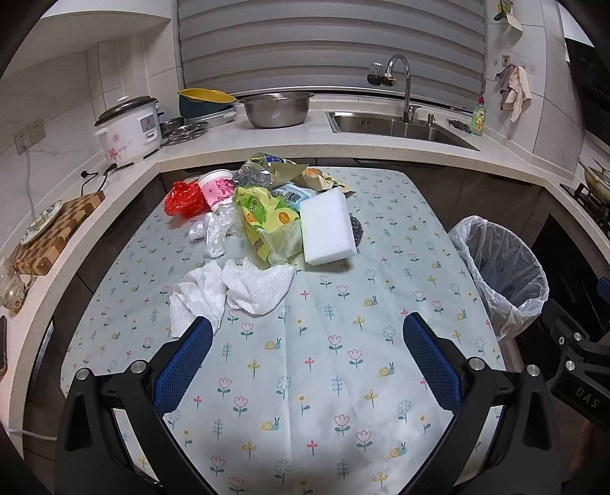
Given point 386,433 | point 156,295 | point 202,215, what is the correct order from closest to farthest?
point 386,433 < point 156,295 < point 202,215

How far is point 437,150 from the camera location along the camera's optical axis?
23.41 inches

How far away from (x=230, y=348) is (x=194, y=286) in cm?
9.9

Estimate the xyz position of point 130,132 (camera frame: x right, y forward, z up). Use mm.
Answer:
(-582, 544, 380)

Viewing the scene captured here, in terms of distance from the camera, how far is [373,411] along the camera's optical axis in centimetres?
19.4

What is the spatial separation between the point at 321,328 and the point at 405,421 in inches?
6.06

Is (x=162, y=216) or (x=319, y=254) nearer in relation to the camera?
(x=319, y=254)

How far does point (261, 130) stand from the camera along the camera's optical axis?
0.732 metres

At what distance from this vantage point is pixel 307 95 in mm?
708

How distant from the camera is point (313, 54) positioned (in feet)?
2.772

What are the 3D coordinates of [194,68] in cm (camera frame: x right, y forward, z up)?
(-58.1, 85.0, 92.8)

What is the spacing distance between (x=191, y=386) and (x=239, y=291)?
0.137m

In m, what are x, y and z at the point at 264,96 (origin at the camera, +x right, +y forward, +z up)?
(-0.164, 0.782, 0.594)

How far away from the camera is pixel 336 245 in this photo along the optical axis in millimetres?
315

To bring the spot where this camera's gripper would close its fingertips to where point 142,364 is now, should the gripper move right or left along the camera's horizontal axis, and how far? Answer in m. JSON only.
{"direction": "left", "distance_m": 0.061}

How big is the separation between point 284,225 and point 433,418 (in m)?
0.308

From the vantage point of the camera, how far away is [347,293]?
1.025 ft

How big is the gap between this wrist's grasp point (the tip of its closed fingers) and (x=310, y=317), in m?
0.167

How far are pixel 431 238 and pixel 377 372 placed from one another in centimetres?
26.8

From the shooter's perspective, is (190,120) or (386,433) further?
(190,120)

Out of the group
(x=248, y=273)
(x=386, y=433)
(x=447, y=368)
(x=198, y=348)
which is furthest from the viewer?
(x=248, y=273)

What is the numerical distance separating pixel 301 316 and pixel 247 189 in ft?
0.773

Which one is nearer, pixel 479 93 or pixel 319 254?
pixel 319 254

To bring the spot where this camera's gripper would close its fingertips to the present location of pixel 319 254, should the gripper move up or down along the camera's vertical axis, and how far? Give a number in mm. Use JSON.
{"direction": "up", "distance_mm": 25}

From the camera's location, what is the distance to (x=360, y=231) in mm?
374

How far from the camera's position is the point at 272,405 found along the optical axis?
0.676 ft

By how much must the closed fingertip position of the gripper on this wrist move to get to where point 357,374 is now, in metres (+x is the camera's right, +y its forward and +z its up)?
(0.057, 0.098, -0.106)
